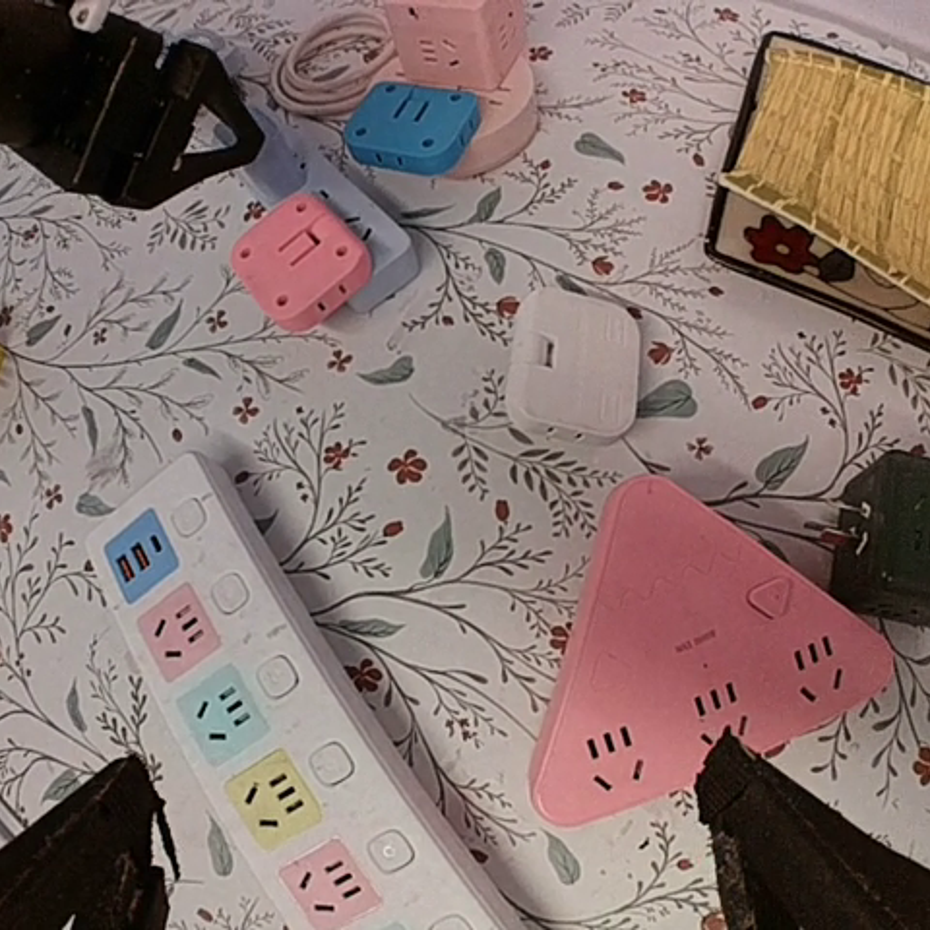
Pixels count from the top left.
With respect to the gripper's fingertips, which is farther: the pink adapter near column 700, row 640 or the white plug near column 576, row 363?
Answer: the white plug
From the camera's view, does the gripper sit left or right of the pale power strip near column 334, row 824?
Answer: right
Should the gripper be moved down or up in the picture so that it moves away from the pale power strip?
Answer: up
